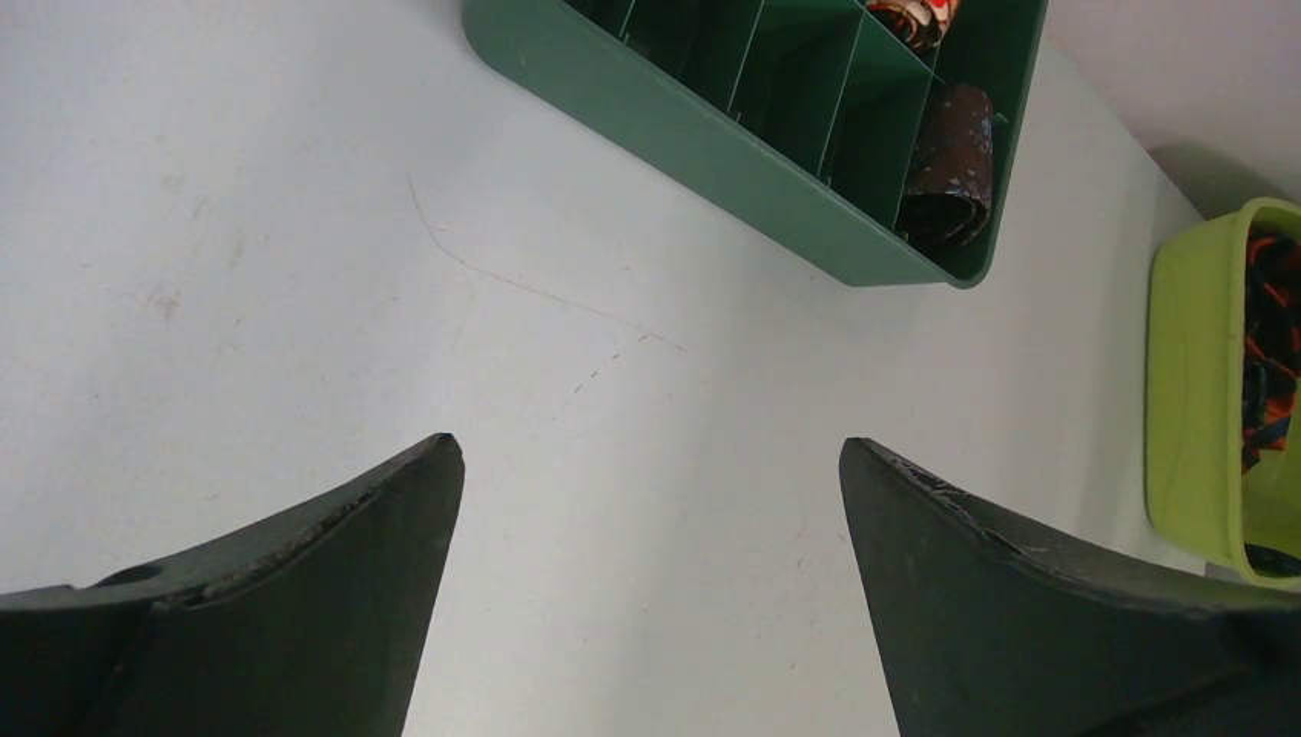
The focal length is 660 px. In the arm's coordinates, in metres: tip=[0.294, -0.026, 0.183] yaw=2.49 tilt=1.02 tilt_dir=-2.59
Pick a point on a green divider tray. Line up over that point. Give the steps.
Green divider tray: pixel (761, 92)
Going straight down, the gripper lands at: (452, 420)
Gap right in the picture ≈ 0.176 m
Gap up in the picture ≈ 0.190 m
Picture right, in the arm's axes = (cos(yaw), sin(yaw)) = (cos(2.49), sin(2.49)) = (-0.795, 0.606)
Picture up, in the arm's axes = (-sin(yaw), cos(yaw)) = (-0.606, -0.795)
Move = gap right × picture right + gap up × picture up = 0.176 × (-0.795, 0.606) + 0.190 × (-0.606, -0.795) = (-0.255, -0.044) m
Goal = tip + move = (0.294, -0.026) + (-0.255, -0.044) = (0.039, -0.070) m
Distance to move = √((-0.255)² + (-0.044)²) = 0.259 m
Lined up to begin with (within 0.02 m)? 0.259 ≥ 0.02, so no
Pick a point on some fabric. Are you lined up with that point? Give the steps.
Fabric: pixel (945, 206)
Going straight down, the gripper lands at: (452, 420)
Gap right in the picture ≈ 0.258 m
Gap up in the picture ≈ 0.119 m
Picture right, in the arm's axes = (cos(yaw), sin(yaw)) = (cos(2.49), sin(2.49)) = (-0.795, 0.606)
Picture up, in the arm's axes = (-sin(yaw), cos(yaw)) = (-0.606, -0.795)
Move = gap right × picture right + gap up × picture up = 0.258 × (-0.795, 0.606) + 0.119 × (-0.606, -0.795) = (-0.277, 0.062) m
Goal = tip + move = (0.294, -0.026) + (-0.277, 0.062) = (0.017, 0.036) m
Distance to move = √((-0.277)² + 0.062²) = 0.284 m
Lined up (within 0.02 m)? 0.284 ≥ 0.02, so no
